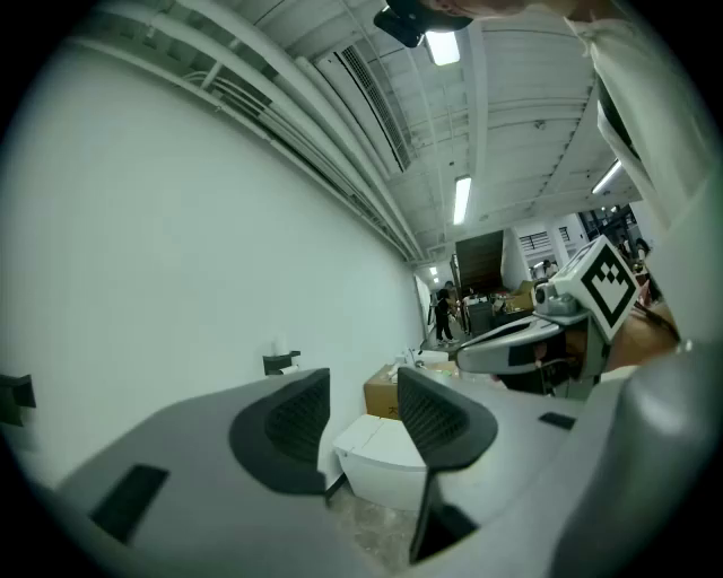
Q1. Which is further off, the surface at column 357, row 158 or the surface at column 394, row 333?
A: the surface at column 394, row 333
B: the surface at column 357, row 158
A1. A: the surface at column 394, row 333

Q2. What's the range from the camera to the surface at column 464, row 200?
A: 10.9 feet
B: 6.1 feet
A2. B: 6.1 feet

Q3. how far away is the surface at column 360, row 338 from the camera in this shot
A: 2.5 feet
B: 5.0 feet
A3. B: 5.0 feet

